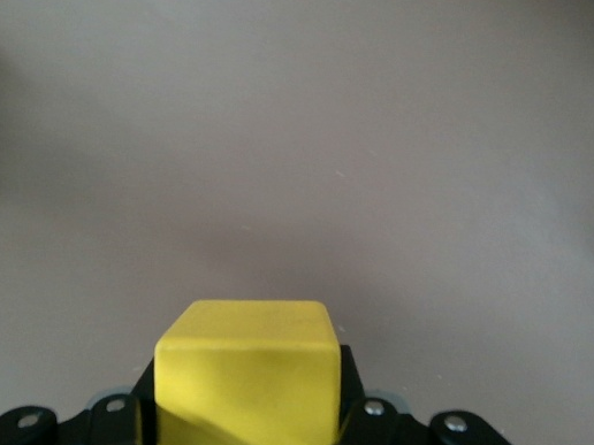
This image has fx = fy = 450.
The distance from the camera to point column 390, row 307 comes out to 422 mm.
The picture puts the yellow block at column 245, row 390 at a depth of 121 mm.
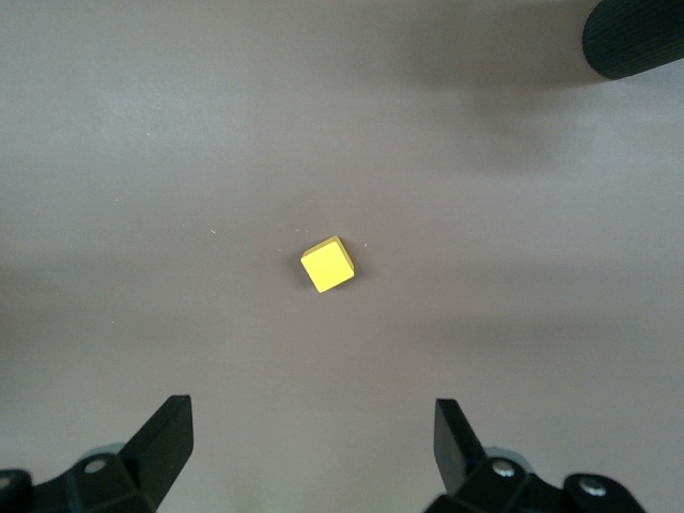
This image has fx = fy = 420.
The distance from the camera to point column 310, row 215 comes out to 537 mm.
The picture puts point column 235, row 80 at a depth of 504 mm.
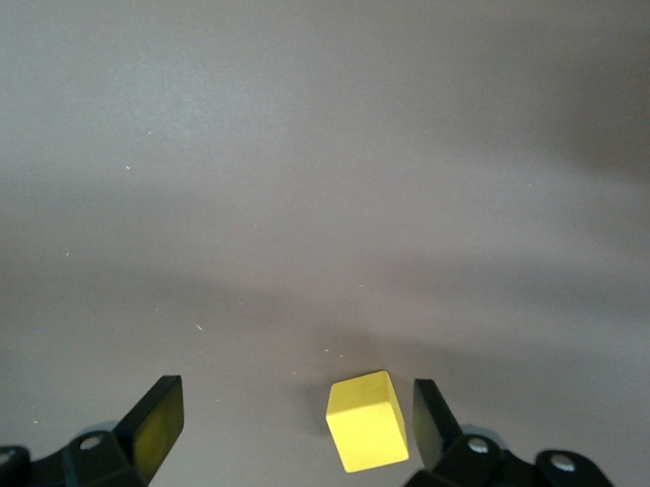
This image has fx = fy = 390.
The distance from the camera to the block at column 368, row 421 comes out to 281 mm.
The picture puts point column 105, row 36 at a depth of 303 mm.
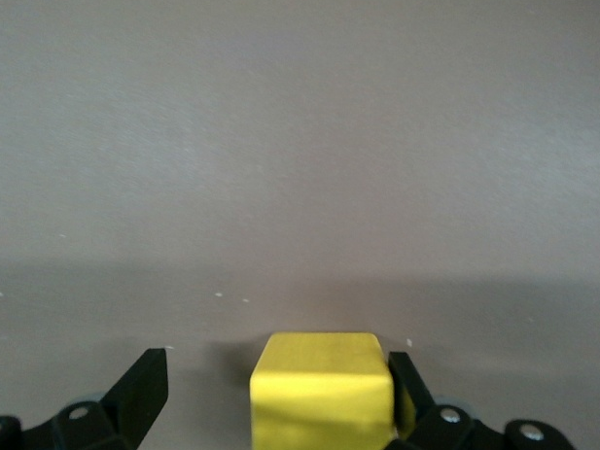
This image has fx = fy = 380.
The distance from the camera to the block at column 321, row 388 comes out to 124 mm.
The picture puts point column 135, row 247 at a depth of 179 mm.
